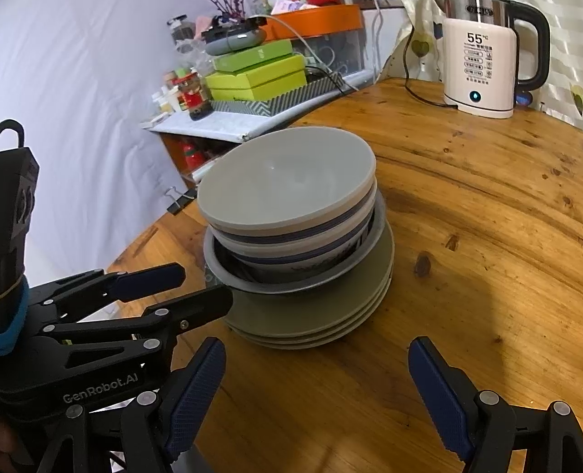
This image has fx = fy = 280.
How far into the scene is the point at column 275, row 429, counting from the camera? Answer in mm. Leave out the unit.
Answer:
148
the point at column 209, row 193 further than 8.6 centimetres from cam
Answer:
Yes
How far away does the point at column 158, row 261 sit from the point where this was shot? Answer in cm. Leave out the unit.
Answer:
30
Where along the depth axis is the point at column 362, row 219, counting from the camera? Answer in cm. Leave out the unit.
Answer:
15
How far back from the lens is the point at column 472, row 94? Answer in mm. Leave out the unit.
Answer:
360
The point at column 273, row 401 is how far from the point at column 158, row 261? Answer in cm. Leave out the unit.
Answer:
22
